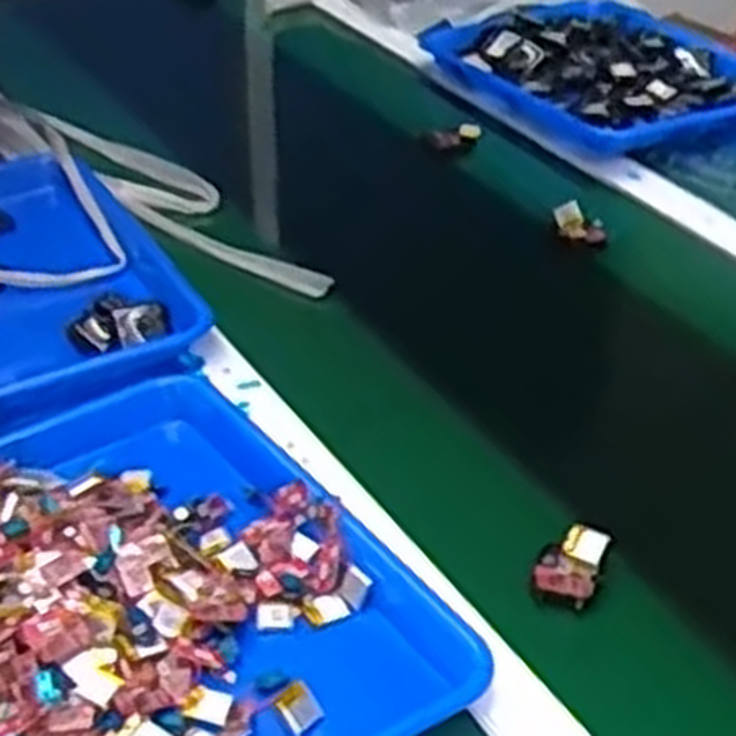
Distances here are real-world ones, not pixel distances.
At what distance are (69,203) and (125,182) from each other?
0.235ft

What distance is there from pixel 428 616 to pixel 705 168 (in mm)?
638

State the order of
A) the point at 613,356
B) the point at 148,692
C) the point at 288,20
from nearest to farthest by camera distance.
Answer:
1. the point at 148,692
2. the point at 613,356
3. the point at 288,20

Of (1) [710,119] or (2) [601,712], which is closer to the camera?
(2) [601,712]

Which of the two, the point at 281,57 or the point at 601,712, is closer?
the point at 601,712

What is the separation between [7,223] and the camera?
1034 millimetres

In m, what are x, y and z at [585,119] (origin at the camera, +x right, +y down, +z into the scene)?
(0.196, -0.222, 1.150)

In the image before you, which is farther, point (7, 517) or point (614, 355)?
point (614, 355)

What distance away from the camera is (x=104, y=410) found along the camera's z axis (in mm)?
798

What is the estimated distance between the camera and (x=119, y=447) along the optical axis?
2.610 feet

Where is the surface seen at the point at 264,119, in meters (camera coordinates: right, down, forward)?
(-0.132, -0.317, 1.658)

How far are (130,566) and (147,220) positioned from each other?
0.45m

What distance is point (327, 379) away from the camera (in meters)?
0.90

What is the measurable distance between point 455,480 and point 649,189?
13.86 inches

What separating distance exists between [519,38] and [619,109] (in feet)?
0.55

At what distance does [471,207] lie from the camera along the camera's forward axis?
1.11m

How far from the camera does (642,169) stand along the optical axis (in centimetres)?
109.9

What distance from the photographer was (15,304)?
954 mm

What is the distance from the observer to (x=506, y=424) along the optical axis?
88.3 centimetres

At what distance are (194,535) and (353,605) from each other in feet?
0.33

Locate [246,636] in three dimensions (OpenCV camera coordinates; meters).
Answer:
(-0.063, 0.139, 0.653)

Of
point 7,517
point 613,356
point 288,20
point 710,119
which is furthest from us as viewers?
point 288,20

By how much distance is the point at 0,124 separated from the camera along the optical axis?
1175 mm
